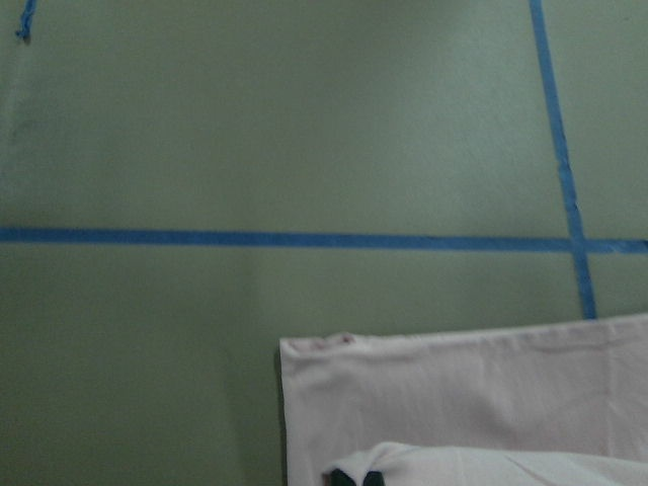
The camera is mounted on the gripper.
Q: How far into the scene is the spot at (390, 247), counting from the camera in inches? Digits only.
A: 12.3
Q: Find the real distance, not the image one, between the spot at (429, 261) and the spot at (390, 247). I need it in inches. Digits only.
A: 1.1
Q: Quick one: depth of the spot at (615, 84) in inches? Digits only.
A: 14.0
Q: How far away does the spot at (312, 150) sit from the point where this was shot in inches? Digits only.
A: 13.0
